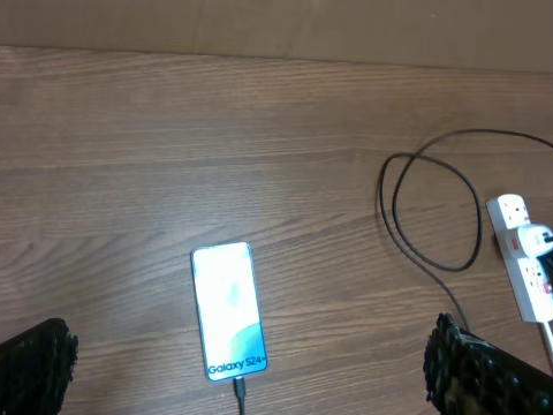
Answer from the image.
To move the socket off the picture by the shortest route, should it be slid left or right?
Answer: right
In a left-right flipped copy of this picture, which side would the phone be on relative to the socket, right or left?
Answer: right
